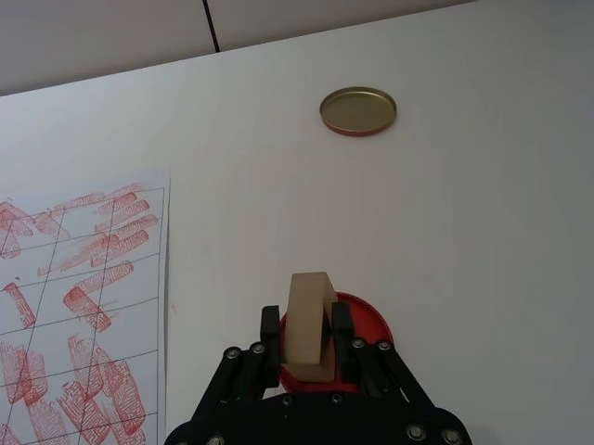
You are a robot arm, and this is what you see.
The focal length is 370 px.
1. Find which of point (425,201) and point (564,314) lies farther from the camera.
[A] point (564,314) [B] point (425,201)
B
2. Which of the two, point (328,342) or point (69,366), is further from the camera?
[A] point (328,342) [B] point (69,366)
B
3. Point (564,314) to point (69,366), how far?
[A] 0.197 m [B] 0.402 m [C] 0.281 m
C
